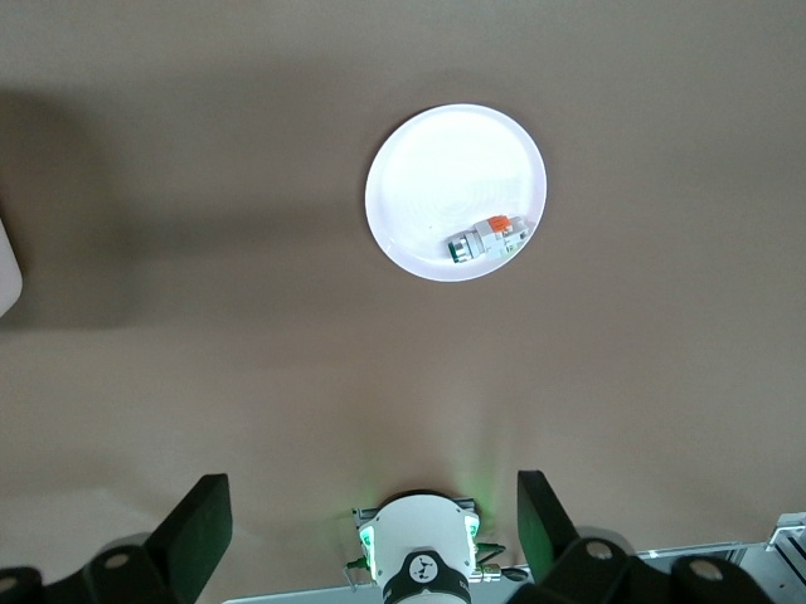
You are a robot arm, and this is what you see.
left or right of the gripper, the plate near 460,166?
right
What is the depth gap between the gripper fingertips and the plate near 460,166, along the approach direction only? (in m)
0.35
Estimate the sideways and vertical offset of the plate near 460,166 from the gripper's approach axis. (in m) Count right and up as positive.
[0.07, 0.16]
